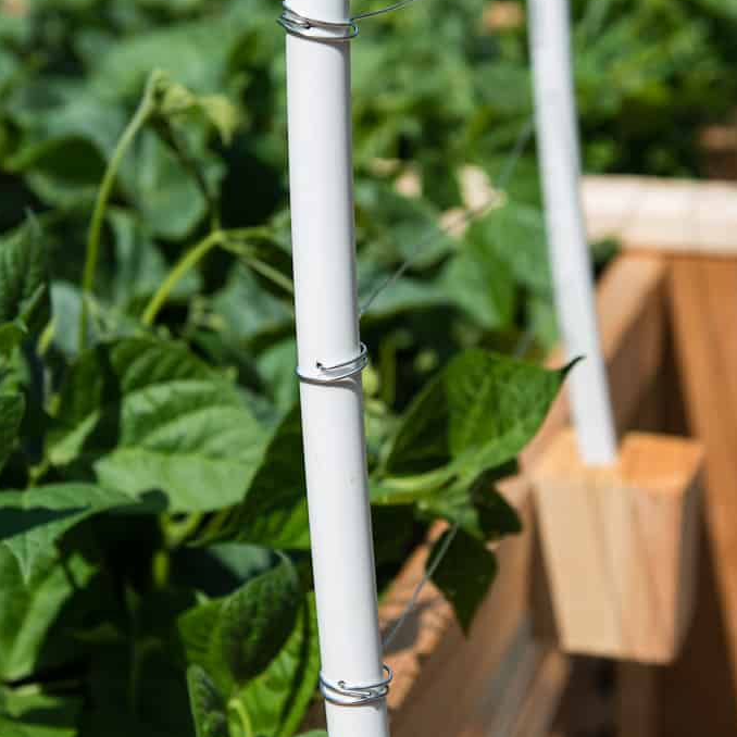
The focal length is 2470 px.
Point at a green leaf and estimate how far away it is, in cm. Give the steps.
Position in the image: (158, 424)
Opposite edges: (65, 382), (258, 469)
Apparent size = √((258 − 65)² + (469 − 382)²) = 212 px
Real size ≈ 8.5 cm
Depth = focal length × real size / apparent size = 2470 × 8.5 / 212 = 99.0 cm
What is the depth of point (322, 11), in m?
0.769
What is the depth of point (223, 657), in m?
0.925
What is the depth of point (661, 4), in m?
1.697
